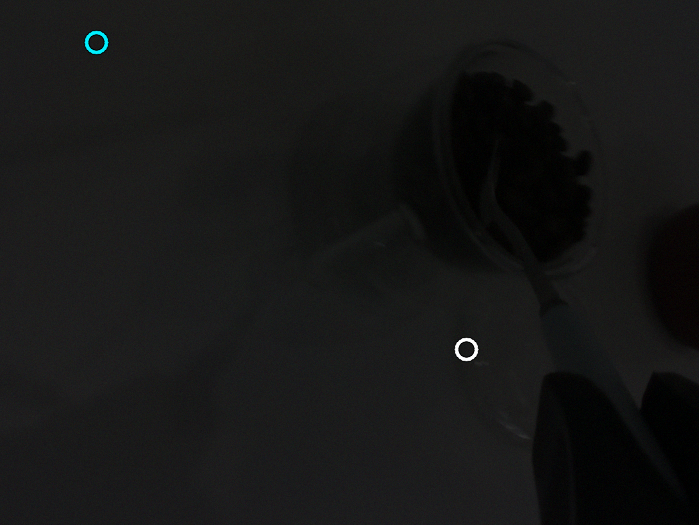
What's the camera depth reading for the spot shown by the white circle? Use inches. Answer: 12.2 inches
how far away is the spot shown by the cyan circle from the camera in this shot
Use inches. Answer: 9.3 inches
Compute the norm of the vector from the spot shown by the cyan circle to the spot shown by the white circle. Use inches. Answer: 7.8 inches
